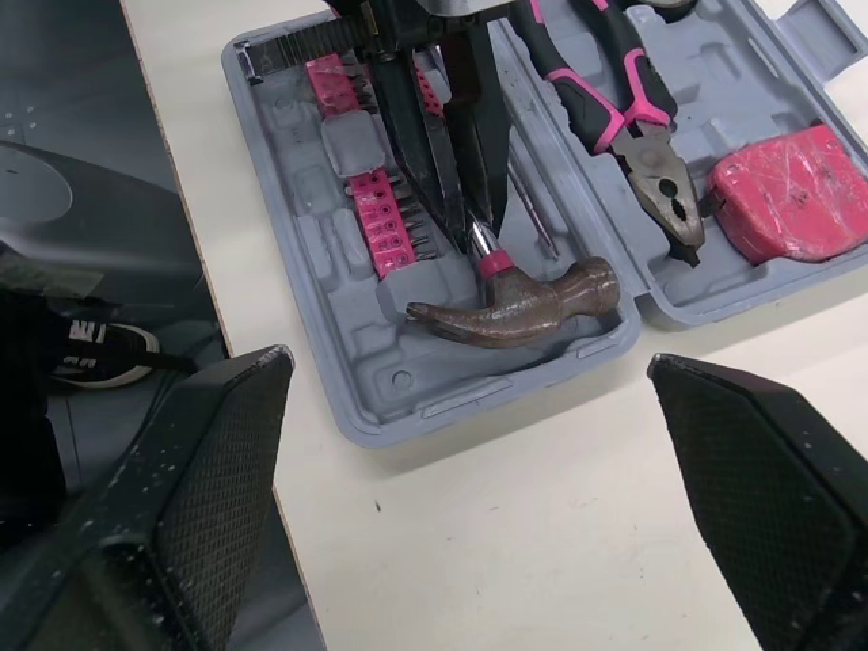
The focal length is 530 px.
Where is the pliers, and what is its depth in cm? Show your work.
Location: (634, 134)
Endpoints: (585, 145), (671, 95)
Size in the image = √((671 − 585)² + (145 − 95)²) = 99 px
True size ≈ 4.6 cm
Distance = focal length × true size / size in the image = 530 × 4.6 / 99 = 24.6 cm
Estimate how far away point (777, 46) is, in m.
0.24
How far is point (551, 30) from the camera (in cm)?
25.6
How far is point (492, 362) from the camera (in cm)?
20.6
